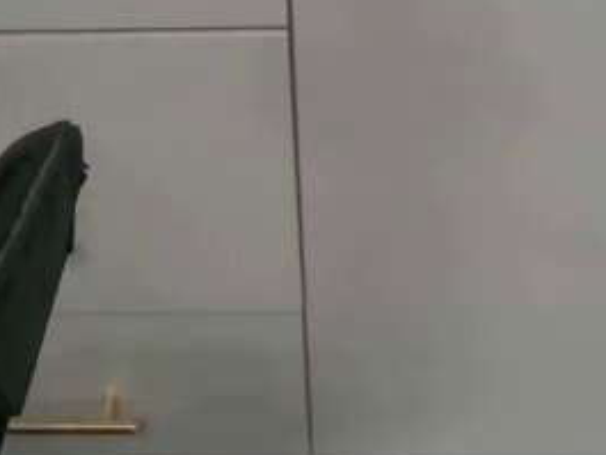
Estimate how far from the lens the spot at (467, 266) is. 46.7 centimeters from the camera.
Next: depth of the spot at (99, 149) minus depth of the spot at (17, 35). It's 5.6 centimeters deeper.
Compare the depth of the spot at (389, 360) and the spot at (26, 76); which is closer to the camera? That would be the spot at (26, 76).
Relative to the spot at (511, 113), how far back does the spot at (520, 430) sit? Just about 28.8 centimeters.
